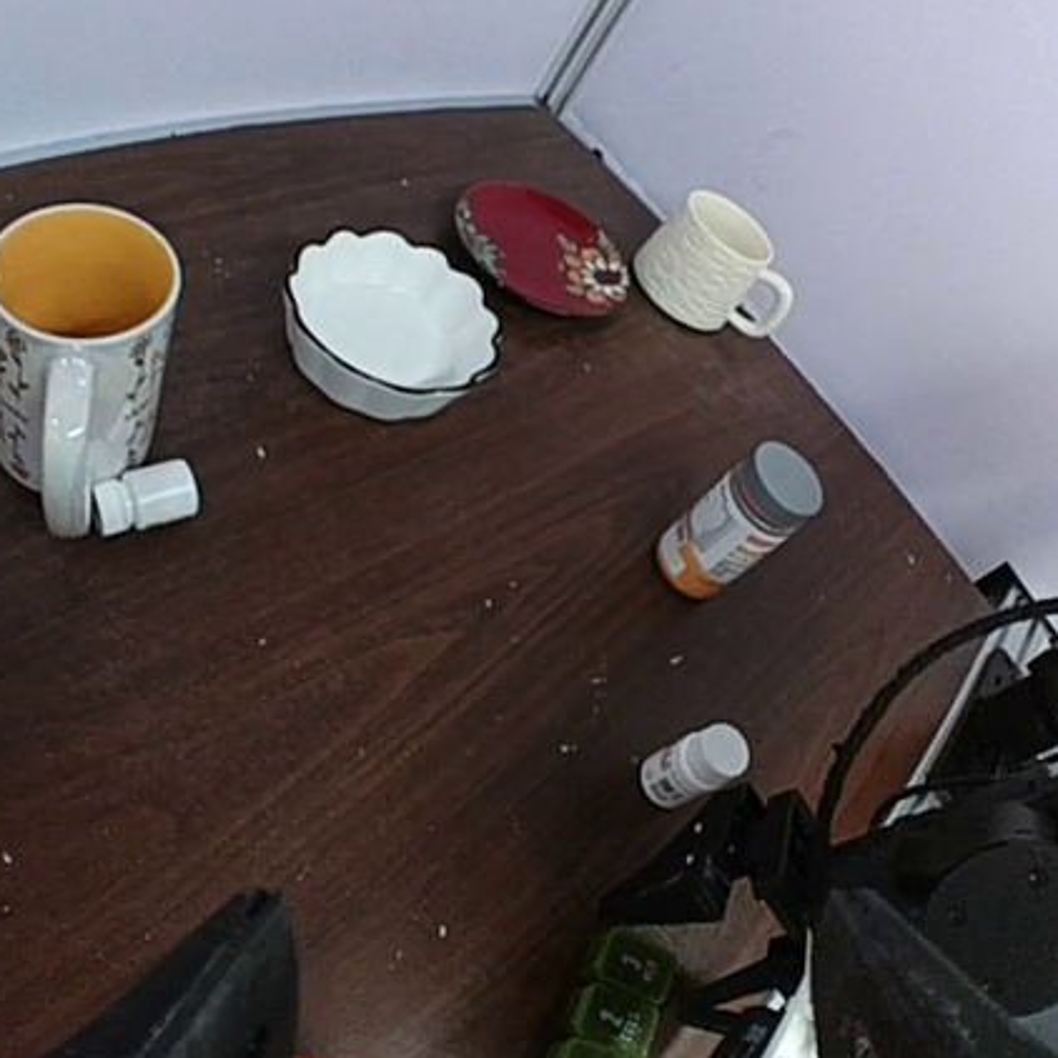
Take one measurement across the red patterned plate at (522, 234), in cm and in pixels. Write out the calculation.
Real size ≈ 15.5 cm
Edges: (462, 196), (621, 302)
Size in the image = sqrt((621 - 462)^2 + (302 - 196)^2) = 191 px
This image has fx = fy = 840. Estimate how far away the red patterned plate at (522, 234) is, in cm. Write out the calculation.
Depth = focal length * real size / size in the image = 840 * 15.5 / 191 = 68.2 cm
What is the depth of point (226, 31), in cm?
54.1
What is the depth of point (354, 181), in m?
0.621
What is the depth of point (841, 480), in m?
0.708
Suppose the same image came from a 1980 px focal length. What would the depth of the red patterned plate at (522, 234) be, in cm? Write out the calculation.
Depth = focal length * real size / size in the image = 1980 * 15.5 / 191 = 160.7 cm
